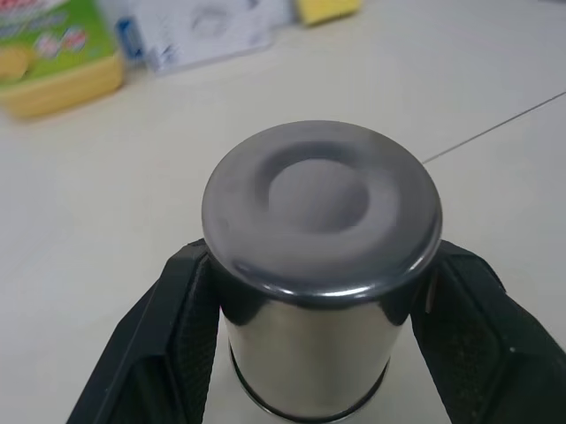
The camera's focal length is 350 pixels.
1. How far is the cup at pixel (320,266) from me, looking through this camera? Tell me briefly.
Looks like 0.062 metres.
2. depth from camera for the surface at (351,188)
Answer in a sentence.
I'd say 0.074 metres.
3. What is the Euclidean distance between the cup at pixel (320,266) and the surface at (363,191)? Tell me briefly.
Approximately 0.020 metres.
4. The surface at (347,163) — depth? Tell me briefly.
Close to 0.078 metres.
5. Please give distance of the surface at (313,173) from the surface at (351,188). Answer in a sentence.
I'd say 0.009 metres.
